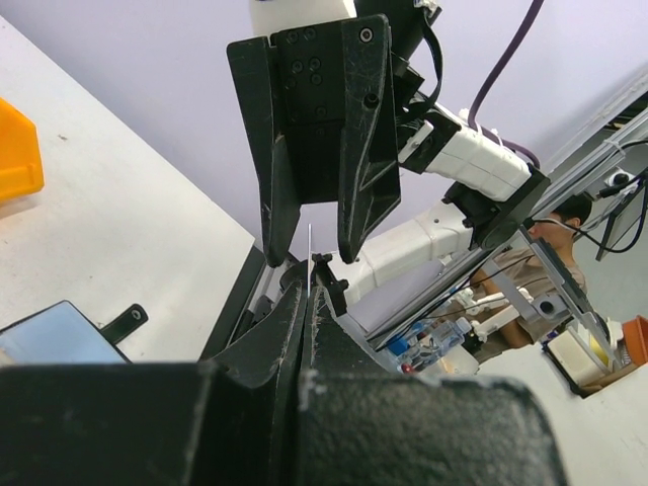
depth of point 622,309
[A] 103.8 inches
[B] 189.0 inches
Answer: A
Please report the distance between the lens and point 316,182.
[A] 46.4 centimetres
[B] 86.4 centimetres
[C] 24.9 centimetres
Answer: C
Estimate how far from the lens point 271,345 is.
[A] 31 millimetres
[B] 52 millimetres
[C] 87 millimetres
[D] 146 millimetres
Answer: C
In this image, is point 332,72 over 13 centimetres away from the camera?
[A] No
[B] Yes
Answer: B
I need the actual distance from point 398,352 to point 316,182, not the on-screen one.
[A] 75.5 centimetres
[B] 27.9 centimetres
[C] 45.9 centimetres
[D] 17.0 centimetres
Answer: A
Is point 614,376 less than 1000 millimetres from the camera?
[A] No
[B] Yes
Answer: A
